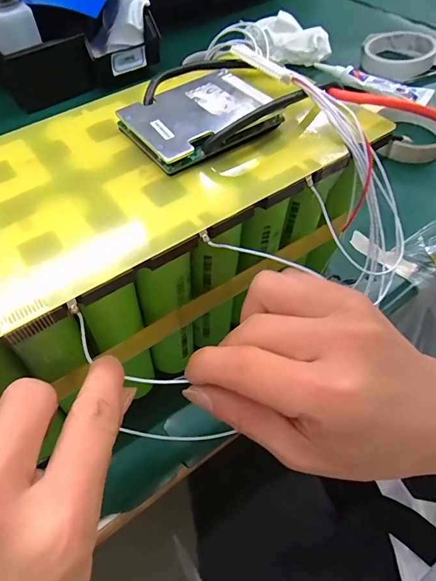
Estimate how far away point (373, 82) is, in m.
0.484
